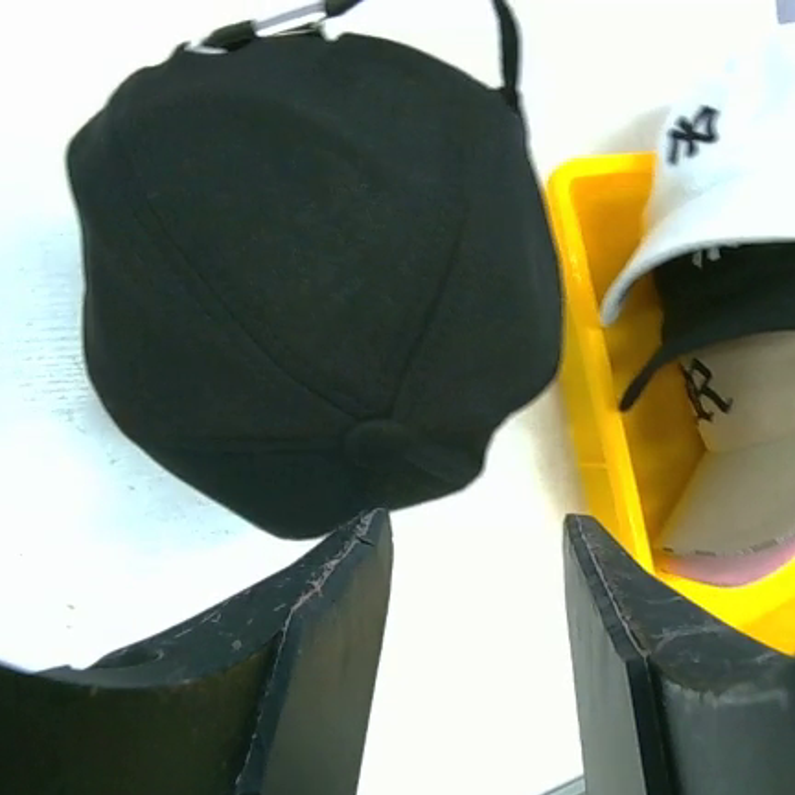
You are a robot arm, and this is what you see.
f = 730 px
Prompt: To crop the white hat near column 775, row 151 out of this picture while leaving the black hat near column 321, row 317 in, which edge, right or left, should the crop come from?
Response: right

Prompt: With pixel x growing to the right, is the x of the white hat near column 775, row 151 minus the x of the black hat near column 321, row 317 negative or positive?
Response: positive

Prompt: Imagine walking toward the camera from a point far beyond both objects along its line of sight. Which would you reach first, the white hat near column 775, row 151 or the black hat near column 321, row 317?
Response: the white hat

